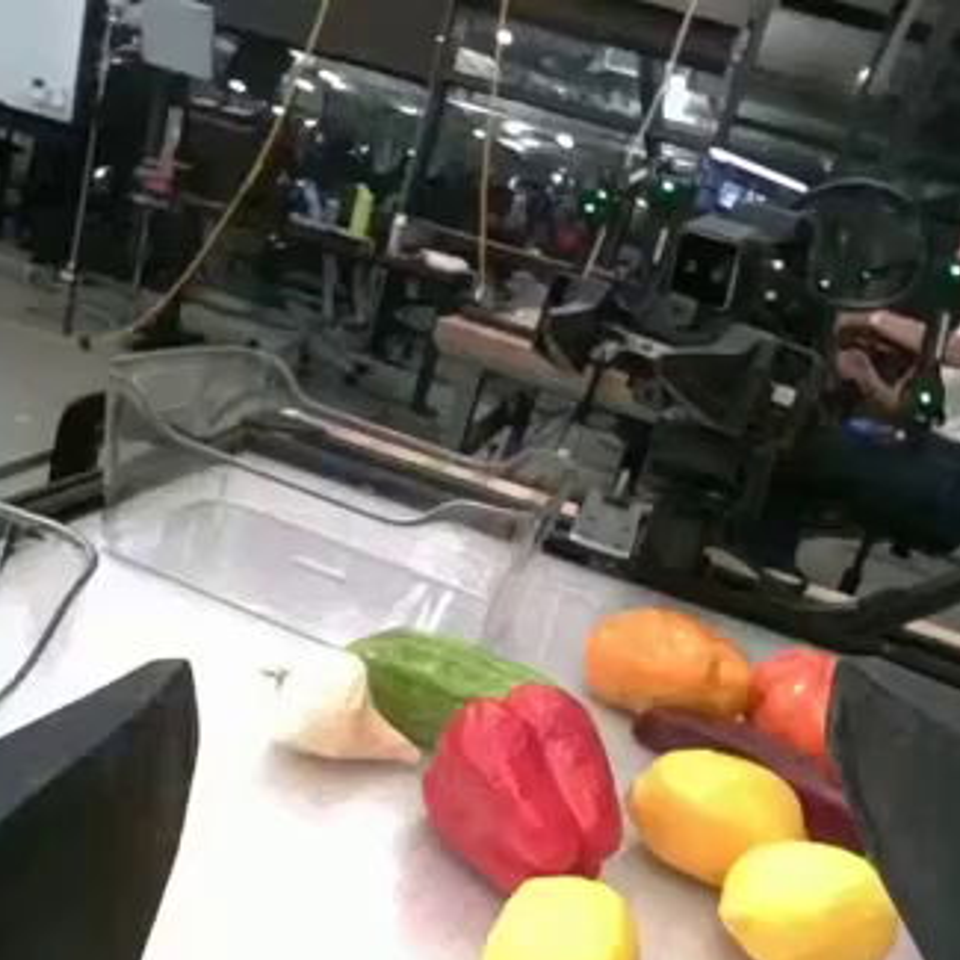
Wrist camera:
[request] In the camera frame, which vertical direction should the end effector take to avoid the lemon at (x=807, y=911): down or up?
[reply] up
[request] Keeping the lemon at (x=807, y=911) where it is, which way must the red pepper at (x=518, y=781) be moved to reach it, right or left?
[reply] right
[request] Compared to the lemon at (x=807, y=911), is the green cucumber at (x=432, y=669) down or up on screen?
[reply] up
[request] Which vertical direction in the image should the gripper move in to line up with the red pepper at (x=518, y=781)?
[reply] down
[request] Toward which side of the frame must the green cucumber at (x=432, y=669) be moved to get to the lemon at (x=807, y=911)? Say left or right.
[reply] right
